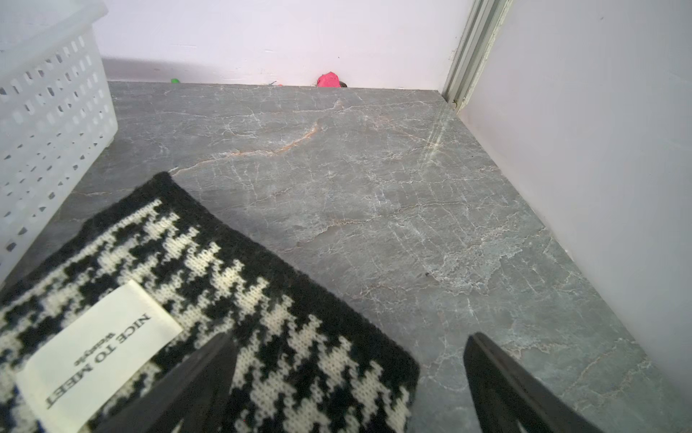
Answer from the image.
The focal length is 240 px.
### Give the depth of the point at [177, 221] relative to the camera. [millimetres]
Somewhere near 153 millimeters.

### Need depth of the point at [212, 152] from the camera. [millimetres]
Somewhere near 260 millimeters.

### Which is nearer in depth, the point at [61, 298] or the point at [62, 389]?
It's the point at [62, 389].

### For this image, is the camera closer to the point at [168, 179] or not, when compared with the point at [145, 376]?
Nope.

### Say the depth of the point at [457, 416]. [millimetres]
Close to 142 millimeters.

